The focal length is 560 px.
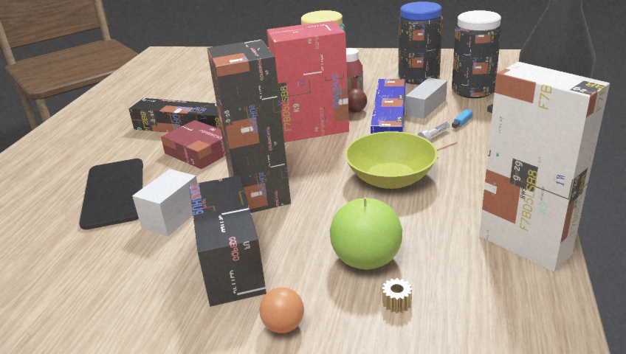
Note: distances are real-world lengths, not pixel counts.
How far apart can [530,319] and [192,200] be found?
0.365 m

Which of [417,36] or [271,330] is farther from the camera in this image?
[417,36]

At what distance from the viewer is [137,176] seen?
31.42 inches

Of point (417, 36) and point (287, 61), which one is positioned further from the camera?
point (417, 36)

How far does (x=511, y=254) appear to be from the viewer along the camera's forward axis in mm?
613

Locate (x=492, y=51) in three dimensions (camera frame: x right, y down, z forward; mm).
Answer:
(293, -205, 917)

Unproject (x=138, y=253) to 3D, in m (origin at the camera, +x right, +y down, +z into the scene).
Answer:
(-0.206, 0.090, 0.661)

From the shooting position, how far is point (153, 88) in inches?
43.47

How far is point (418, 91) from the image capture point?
918 mm

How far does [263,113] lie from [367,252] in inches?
8.11

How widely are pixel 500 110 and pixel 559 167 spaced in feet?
0.255

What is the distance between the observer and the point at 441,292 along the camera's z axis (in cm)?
57.1

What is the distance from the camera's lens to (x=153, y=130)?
938 millimetres

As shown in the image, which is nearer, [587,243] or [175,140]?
[175,140]

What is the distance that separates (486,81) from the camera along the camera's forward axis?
0.941 metres

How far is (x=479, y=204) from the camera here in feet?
2.284

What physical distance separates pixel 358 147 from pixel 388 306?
0.285 m
